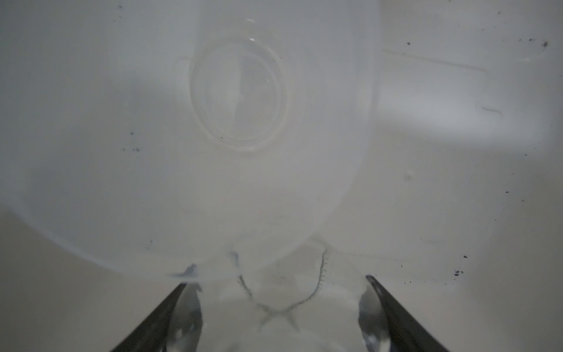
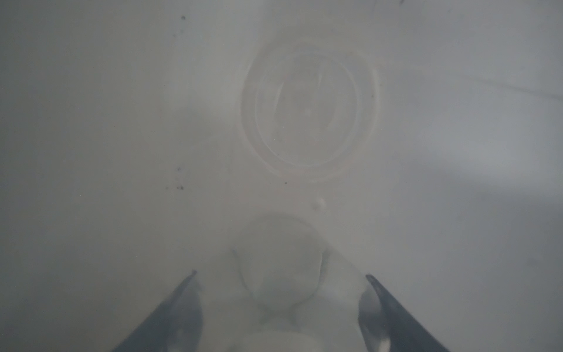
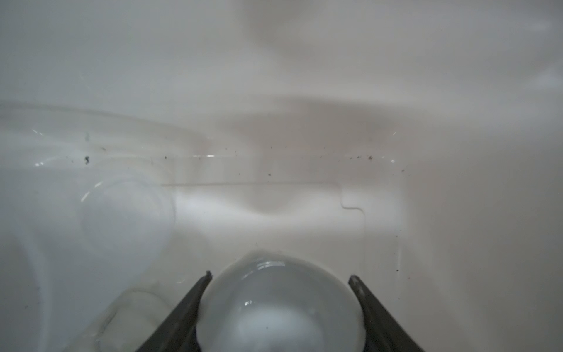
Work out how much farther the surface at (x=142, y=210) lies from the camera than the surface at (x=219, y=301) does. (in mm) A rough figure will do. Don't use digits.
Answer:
Sixty-five millimetres.
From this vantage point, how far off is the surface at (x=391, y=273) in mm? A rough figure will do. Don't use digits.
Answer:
One hundred sixty-four millimetres.
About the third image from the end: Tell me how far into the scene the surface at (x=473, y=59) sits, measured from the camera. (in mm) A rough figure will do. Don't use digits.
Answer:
One hundred eighteen millimetres.
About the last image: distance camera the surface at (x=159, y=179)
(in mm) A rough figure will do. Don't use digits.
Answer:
One hundred forty-six millimetres.
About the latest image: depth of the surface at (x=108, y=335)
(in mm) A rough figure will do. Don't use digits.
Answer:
One hundred forty-six millimetres.
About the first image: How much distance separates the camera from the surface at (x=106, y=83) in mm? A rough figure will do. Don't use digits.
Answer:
One hundred twenty millimetres.
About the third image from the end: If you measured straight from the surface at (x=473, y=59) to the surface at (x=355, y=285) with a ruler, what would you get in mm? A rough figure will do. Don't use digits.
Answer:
One hundred sixty-three millimetres.
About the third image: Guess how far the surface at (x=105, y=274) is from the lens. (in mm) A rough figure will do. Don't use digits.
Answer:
One hundred forty-five millimetres.
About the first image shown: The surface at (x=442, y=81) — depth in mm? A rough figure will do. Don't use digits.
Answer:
One hundred twenty-two millimetres.
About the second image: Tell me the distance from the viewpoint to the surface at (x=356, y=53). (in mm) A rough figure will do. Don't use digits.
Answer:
Eighty-four millimetres.
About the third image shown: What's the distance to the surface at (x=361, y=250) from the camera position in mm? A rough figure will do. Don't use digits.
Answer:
One hundred sixty-one millimetres.
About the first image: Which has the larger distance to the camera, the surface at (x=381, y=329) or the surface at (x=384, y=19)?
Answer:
The surface at (x=384, y=19).
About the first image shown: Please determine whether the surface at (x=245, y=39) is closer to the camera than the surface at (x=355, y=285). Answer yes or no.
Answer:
Yes.
